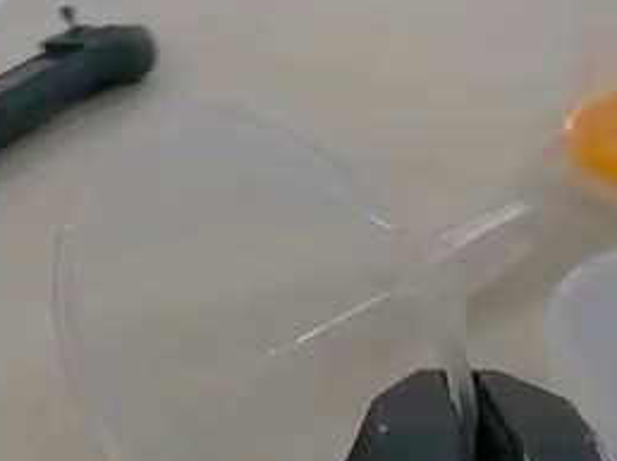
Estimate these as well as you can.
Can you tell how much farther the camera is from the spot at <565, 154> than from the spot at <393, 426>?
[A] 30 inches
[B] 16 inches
[B]
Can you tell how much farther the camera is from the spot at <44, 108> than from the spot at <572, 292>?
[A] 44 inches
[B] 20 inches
[B]
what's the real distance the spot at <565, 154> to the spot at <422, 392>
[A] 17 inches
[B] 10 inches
[A]
